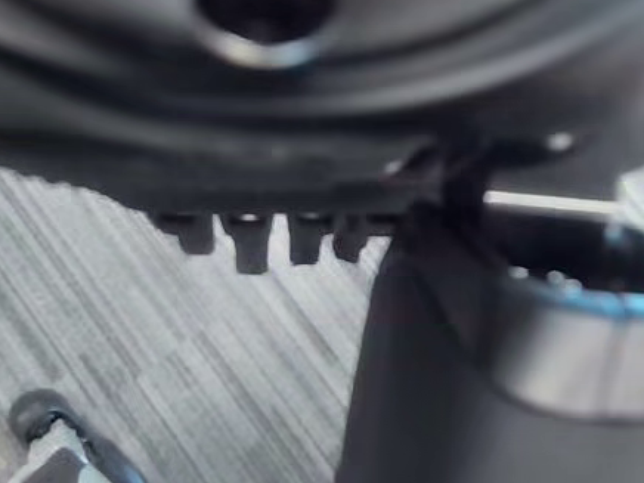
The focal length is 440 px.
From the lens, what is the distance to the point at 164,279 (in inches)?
22.31

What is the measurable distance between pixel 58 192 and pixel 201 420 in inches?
13.56

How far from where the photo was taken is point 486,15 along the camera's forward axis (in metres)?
0.042

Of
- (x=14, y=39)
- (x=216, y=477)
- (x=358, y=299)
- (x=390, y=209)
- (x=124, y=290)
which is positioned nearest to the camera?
(x=14, y=39)

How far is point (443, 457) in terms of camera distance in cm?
4.7

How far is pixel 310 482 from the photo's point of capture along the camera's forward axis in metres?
0.539

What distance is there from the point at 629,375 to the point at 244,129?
0.044 meters

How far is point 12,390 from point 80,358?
0.074 metres

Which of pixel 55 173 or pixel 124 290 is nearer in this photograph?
pixel 55 173

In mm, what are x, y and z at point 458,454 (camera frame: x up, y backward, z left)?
(-23, -46, -15)

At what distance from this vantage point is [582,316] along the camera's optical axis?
0.042 metres

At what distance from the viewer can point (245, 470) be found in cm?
51.6

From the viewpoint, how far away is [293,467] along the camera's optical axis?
53.9cm

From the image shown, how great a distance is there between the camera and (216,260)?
605mm

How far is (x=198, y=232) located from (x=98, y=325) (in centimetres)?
48.2

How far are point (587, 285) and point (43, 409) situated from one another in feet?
1.736

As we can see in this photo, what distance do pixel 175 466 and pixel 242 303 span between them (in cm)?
21.7

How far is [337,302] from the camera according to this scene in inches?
25.83

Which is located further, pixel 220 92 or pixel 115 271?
pixel 115 271

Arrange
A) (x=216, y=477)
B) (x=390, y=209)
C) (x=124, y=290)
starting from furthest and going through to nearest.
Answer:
(x=124, y=290)
(x=216, y=477)
(x=390, y=209)

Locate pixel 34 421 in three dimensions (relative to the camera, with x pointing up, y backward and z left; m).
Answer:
(-0.187, -0.425, 0.297)

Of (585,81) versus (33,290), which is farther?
(33,290)

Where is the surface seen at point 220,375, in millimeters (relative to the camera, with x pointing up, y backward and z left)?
(-175, -548, 130)
